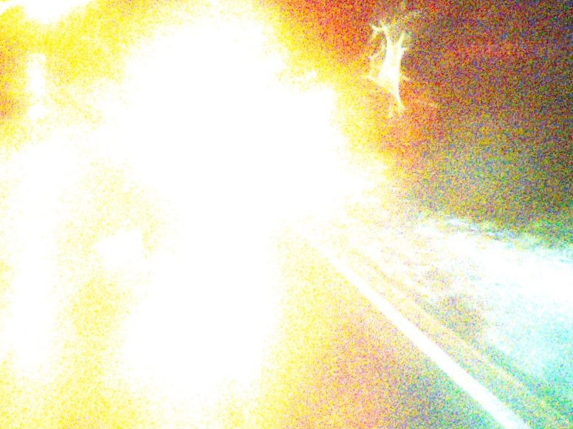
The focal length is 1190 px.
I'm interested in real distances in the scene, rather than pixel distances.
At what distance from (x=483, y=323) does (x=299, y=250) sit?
18.9 ft

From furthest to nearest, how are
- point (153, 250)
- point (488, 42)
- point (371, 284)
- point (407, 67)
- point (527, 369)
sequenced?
point (407, 67) > point (488, 42) > point (153, 250) > point (371, 284) > point (527, 369)

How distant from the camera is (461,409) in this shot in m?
6.69

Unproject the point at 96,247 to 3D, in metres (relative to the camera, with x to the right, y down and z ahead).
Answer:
(-2.30, 0.38, 14.34)

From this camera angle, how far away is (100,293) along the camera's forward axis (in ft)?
34.6

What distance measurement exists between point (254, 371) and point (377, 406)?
111cm

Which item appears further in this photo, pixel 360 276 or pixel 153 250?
pixel 153 250

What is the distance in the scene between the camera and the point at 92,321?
9.53m

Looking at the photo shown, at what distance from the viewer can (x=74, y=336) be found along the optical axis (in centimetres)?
863

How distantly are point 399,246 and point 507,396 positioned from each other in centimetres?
742

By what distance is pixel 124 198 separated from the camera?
56.4ft

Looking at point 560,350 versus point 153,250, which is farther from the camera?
point 153,250

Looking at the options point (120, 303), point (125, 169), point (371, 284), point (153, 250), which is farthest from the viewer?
point (125, 169)

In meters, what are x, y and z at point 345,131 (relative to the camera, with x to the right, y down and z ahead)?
(2.29, -3.09, 46.67)

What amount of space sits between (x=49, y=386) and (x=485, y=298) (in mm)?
4692

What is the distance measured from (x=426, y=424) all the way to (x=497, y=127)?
3841 centimetres

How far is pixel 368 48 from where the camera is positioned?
4619cm

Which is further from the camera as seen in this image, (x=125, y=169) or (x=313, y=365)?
(x=125, y=169)

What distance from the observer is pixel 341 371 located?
772 cm

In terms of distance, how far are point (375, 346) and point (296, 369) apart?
3.22 ft

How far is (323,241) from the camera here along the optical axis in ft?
51.7

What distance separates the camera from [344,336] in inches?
351

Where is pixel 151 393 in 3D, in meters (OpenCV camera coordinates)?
(-0.79, 0.99, 7.02)
